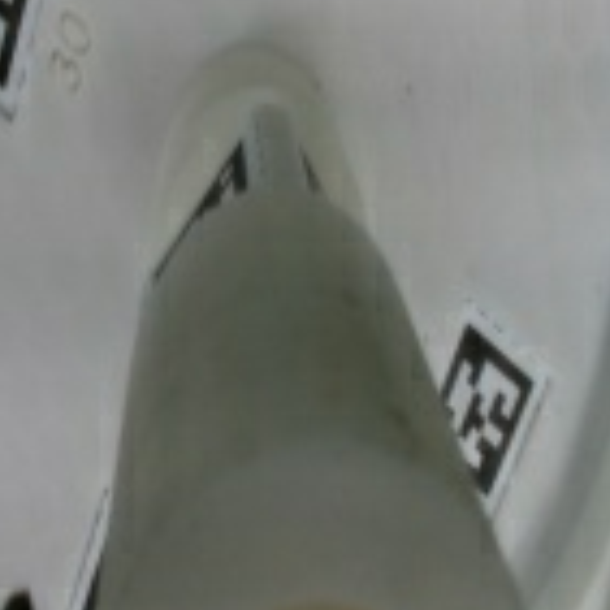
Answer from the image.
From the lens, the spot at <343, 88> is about 0.150 meters away.
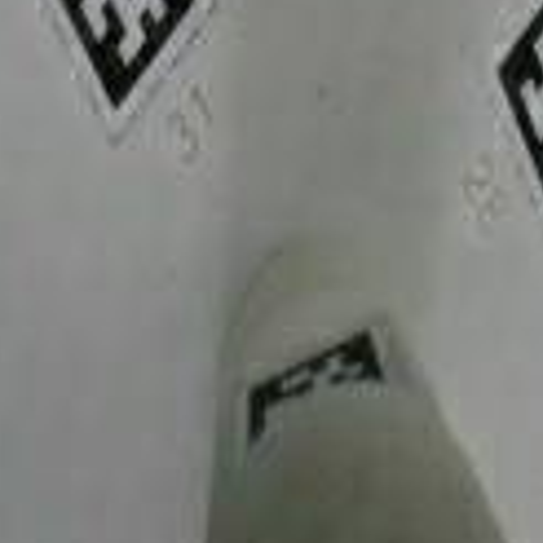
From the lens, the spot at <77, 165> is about 0.140 meters away.
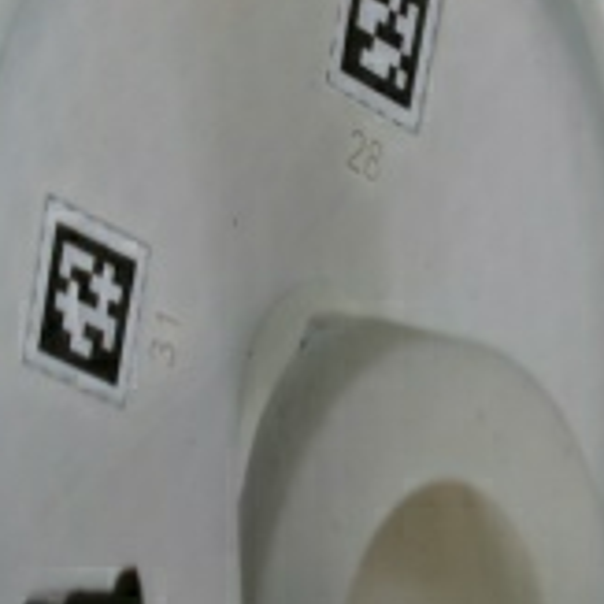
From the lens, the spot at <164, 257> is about 0.159 meters away.
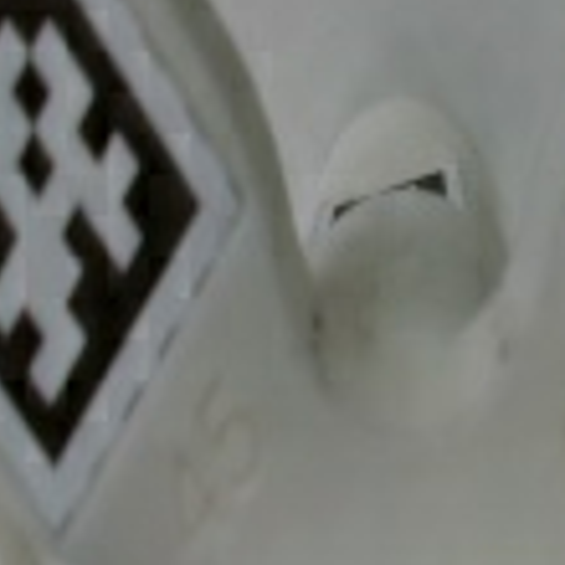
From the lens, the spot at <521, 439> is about 0.070 meters away.
